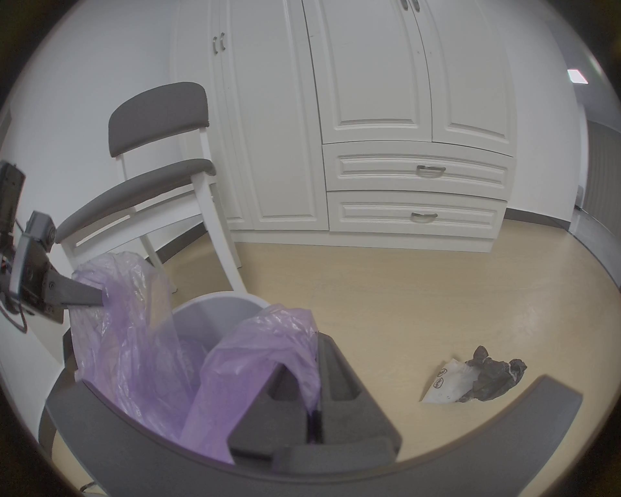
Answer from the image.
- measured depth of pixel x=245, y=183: 28.8in
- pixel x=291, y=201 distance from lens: 28.5in
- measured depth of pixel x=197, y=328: 9.1in
